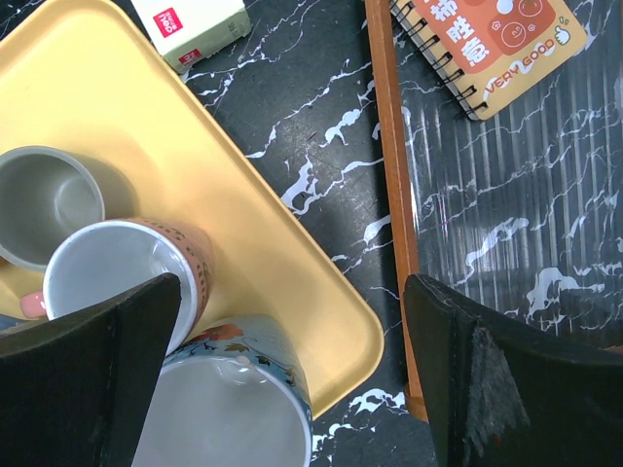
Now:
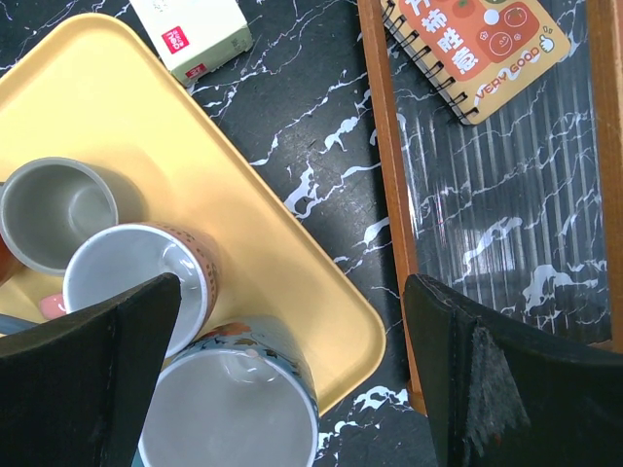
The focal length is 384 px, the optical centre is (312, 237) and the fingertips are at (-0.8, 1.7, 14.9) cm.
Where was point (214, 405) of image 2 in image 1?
[205, 409]
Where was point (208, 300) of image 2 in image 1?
[198, 301]
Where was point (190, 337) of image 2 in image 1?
[179, 339]
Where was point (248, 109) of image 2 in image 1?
[245, 98]
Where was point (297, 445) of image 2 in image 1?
[289, 449]
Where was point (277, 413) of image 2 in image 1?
[269, 418]
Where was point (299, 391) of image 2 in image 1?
[292, 400]
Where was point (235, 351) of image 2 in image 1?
[225, 359]
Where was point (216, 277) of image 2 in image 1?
[207, 277]
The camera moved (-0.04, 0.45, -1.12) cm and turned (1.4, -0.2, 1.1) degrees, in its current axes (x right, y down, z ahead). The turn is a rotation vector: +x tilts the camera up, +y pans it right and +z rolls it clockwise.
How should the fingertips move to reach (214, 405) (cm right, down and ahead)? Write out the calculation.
In image 1: (205, 409)
Lens distortion: small
Without the rotation = (205, 409) rotated by (-1.4, 0.2, -1.1) degrees = (209, 422)
Disparity in y = 422 - 405 = 17 px
Pixels from centre = 422 - 237 = 185 px
Depth = (focal length * move down - pixels from centre * move ahead) / disparity = (384 * 0.45 - 185 * (-1.12)) / 17 = (172.8 - (-207.2)) / 17 = 380 / 17 = 22.4 cm
Right of the camera = (x - centre x) * depth / focal length = (214 - 312) * 22.4 / 384 = -5.7 cm
Down from the camera = (y - centre y) * depth / focal length = (405 - 237) * 22.4 / 384 = 9.8 cm
From the fingertips = (right, down, depth) - fingertips = (-5.7, 9.8, 22.4) - (-0.8, 1.7, 14.9) = (-4.9, 8.1, 7.5) cm
Between the fingers? no
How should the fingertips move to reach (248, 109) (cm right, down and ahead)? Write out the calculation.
In image 1: (245, 98)
Lens distortion: small
Without the rotation = (245, 98) rotated by (-1.4, 0.2, -1.1) degrees = (244, 110)
Disparity in x = 244 - 248 = -4 px, too small to triangulate
Estimated depth ≈ 26.0 cm
Right of the camera = (x - centre x) * depth / focal length = (248 - 312) * 26.0 / 384 = -4.3 cm
Down from the camera = (y - centre y) * depth / focal length = (109 - 237) * 26.0 / 384 = -8.7 cm
From the fingertips = (right, down, depth) - fingertips = (-4.3, -8.7, 26.0) - (-0.8, 1.7, 14.9) = (-3.5, -10.4, 11.1) cm
Between the fingers? no
